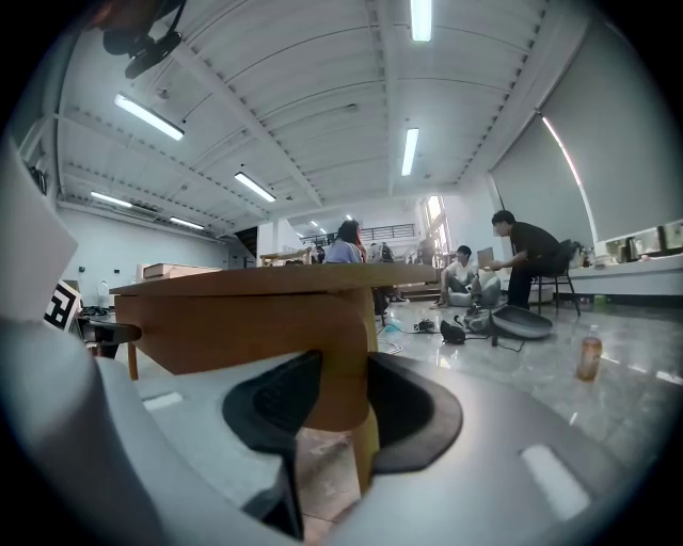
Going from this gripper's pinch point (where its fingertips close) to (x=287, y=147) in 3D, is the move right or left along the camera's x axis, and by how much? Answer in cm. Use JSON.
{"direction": "left", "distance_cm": 97.6}

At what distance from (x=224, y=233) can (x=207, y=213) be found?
1.000 metres

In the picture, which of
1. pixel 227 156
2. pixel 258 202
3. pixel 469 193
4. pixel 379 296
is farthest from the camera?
pixel 258 202

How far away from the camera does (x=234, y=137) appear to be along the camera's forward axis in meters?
1.873

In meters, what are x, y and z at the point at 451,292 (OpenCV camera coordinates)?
(1.700, 0.320, 2.227)

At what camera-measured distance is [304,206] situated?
4.493 meters

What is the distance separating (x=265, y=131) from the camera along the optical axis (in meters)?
1.898

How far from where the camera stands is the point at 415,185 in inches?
147.07

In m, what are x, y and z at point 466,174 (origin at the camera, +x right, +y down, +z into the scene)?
(2.957, -2.334, 2.932)

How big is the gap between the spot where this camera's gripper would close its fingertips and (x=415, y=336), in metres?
1.302

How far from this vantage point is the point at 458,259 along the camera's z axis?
2.167m

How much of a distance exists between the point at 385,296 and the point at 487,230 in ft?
9.804

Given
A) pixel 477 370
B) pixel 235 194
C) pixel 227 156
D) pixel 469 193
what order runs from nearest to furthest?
pixel 477 370 → pixel 227 156 → pixel 469 193 → pixel 235 194

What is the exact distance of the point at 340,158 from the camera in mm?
2821

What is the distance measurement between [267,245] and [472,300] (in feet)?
17.964

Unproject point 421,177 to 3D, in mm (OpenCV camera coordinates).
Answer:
(1930, -2337, 3423)

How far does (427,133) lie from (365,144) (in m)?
1.130

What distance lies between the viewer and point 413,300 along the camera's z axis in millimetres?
3218

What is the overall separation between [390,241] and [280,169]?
3987 mm

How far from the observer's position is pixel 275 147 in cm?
224.6

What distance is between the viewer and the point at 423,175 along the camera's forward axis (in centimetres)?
333.3

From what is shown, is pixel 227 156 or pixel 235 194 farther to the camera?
pixel 235 194

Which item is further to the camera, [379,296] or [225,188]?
[225,188]

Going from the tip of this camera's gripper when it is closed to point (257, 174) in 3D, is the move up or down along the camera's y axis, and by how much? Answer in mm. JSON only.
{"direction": "up", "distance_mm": 2170}

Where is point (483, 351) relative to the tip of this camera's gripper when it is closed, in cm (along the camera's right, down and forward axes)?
(82.6, 40.7, 59.6)

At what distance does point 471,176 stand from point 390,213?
2826 mm
